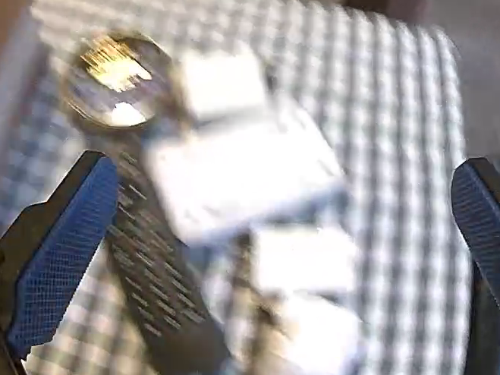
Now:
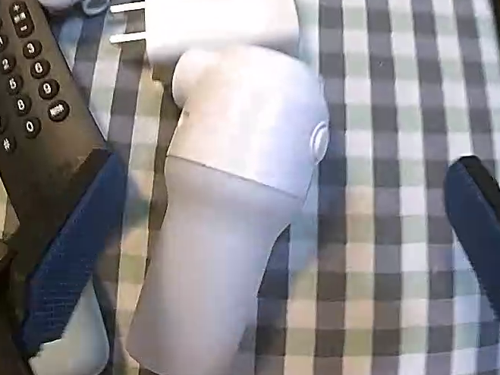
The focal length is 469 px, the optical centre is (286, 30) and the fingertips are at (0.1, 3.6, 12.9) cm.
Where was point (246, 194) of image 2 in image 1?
out of view
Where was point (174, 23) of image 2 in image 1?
[276, 275]
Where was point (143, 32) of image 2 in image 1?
[248, 268]
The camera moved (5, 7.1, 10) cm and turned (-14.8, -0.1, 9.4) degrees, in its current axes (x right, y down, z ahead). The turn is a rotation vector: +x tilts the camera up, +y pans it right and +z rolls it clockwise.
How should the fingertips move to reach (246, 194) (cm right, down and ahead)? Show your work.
Same point in image 1: out of view, so can't triangulate
Estimated depth ≈ 11.5 cm
Right of the camera ≈ -1.0 cm
Down from the camera ≈ 4.2 cm
From the fingertips = (right, down, depth) - fingertips = (-1.0, 4.2, 11.5) - (0.1, 3.6, 12.9) = (-1.1, 0.6, -1.4) cm
Between the fingers? yes
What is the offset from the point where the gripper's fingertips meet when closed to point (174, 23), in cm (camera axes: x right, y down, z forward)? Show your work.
Same point in image 1: (276, 275)
Lens distortion: large, but it has little effect on this depth
Without the rotation = (276, 275) rotated by (14.8, 0.1, -9.4) degrees = (305, 135)
Disparity in x = 305 - 174 = 131 px
Pixels from centre = 305 - 286 = 19 px
Depth = (focal length × move right - pixels from centre × move ahead) / disparity = (469 × 5 - 19 × 10) / 131 = (2345 - 190) / 131 = 2155 / 131 = 16.5 cm
Right of the camera = (x - centre x) × depth / focal length = (174 - 286) × 16.5 / 469 = -3.9 cm
Down from the camera = (y - centre y) × depth / focal length = (23 - 30) × 16.5 / 469 = -0.2 cm
From the fingertips = (right, down, depth) - fingertips = (-3.9, -0.2, 16.5) - (0.1, 3.6, 12.9) = (-4.0, -3.8, 3.6) cm
Between the fingers? no
